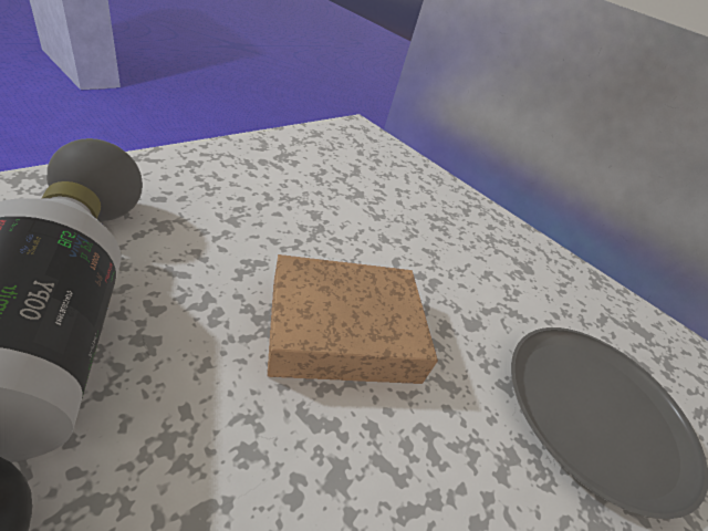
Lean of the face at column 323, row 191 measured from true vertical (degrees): 90
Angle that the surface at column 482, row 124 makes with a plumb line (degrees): 0
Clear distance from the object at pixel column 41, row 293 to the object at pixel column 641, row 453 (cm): 24.0
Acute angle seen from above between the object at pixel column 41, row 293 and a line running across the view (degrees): 78
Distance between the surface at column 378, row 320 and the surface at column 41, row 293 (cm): 17.1
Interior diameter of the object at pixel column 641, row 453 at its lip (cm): 12.8
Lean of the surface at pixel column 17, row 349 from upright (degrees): 56
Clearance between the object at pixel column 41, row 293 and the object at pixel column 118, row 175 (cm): 0.6
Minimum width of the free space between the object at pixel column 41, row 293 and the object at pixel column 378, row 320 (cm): 8.3
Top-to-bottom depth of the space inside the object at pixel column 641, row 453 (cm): 0.7
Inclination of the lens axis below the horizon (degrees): 41
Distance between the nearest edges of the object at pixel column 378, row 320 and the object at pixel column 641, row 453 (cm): 6.1
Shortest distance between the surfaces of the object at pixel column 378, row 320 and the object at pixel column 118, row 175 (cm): 11.1
